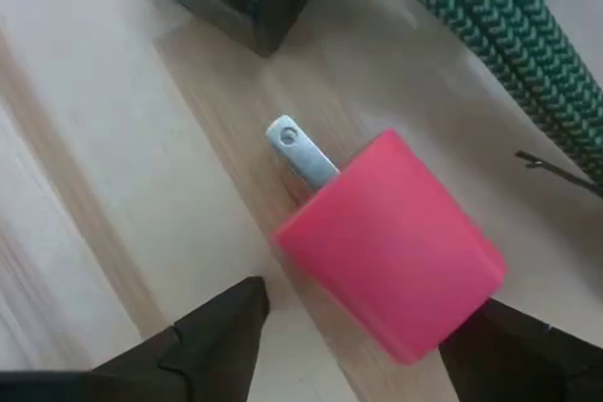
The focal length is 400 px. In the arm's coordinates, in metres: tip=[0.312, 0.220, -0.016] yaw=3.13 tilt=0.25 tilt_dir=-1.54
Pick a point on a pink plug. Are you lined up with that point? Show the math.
Pink plug: at (387, 245)
Going straight down, the gripper lands at: (348, 290)
Error right in the image ≈ 0.005 m
Error up in the image ≈ 0.018 m
Image right, in the arm's axes = (cos(yaw), sin(yaw)) = (cos(3.13), sin(3.13)) = (-1.000, 0.012)
Image up, in the arm's axes = (-sin(yaw), cos(yaw)) = (-0.012, -1.000)
Move = error right × image right + error up × image up = 0.005 × (-1.000, 0.012) + 0.018 × (-0.012, -1.000) = (-0.005, -0.018) m
Goal = tip + move = (0.312, 0.220) + (-0.005, -0.018) = (0.307, 0.202) m
Length of the move = √((-0.005)² + (-0.018)²) = 0.019 m
Lined up (within 0.02 m)? 0.019 < 0.02, so yes
